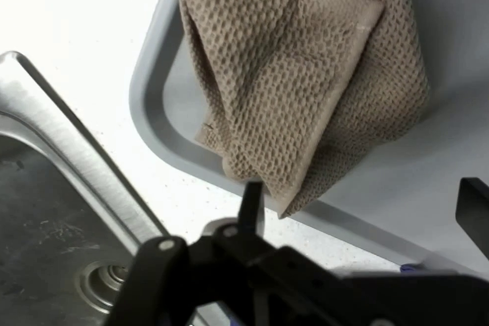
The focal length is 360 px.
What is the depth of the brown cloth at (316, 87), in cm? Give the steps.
True size ≈ 13.7 cm
Opposite edges: (206, 101), (425, 74)
Size in pixels = √((425 − 206)² + (101 − 74)²) = 221 px
Distance = focal length × true size ÷ size in pixels = 360 × 13.7 ÷ 221 = 22.3 cm
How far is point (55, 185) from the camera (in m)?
0.459
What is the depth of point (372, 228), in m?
0.335
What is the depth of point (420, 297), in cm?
8.6
